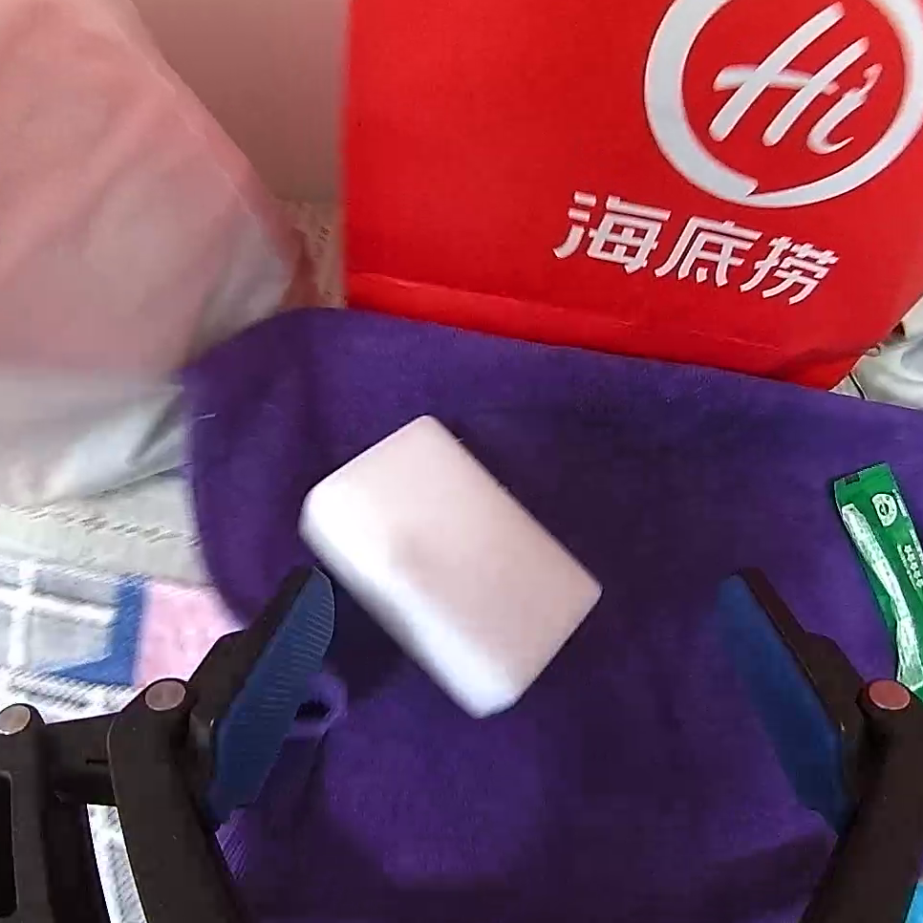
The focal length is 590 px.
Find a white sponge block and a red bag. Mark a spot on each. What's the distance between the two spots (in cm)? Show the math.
White sponge block: at (448, 564), depth ≈ 15.8 cm
Red bag: at (633, 43), depth ≈ 11.6 cm
Offset in the image plane ≈ 13.6 cm
Depth offset = 15.8 - 11.6 = 4.2 cm
Total distance = sqrt(offset in the image plane^2 + depth offset^2) = sqrt(13.6^2 + 4.2^2) = 14.2 cm
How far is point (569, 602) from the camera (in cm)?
16.7
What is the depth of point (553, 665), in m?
0.18
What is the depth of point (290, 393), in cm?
17.2
